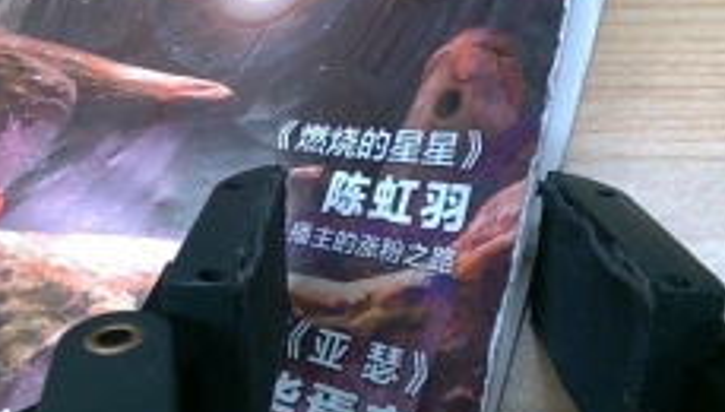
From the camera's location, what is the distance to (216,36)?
0.131 meters

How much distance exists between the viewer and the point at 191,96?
0.122 metres

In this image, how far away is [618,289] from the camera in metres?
0.074

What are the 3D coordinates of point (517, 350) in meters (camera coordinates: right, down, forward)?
(0.021, 0.019, 0.093)

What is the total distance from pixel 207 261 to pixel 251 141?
42 millimetres

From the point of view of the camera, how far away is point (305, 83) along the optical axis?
116 millimetres

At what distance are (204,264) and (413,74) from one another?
0.170 feet

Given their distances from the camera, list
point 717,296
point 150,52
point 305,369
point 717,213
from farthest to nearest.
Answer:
point 150,52 > point 717,213 > point 305,369 > point 717,296

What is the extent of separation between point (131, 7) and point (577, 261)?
0.352 feet

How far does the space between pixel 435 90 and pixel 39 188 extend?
0.068 meters

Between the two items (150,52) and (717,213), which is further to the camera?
(150,52)

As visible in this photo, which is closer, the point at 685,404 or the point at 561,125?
the point at 685,404

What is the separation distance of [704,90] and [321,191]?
0.072 metres

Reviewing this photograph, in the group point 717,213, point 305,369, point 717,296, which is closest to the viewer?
point 717,296

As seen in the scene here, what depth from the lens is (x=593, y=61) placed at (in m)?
0.128

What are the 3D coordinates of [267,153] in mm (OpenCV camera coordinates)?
(-15, -8, 109)

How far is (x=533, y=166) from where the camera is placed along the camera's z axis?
0.095 m

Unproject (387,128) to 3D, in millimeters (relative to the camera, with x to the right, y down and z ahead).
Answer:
(4, -12, 104)

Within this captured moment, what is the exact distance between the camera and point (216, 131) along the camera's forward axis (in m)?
0.115

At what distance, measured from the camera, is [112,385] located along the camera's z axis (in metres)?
0.060

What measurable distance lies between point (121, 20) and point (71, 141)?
0.034 meters

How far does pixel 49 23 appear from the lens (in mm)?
147
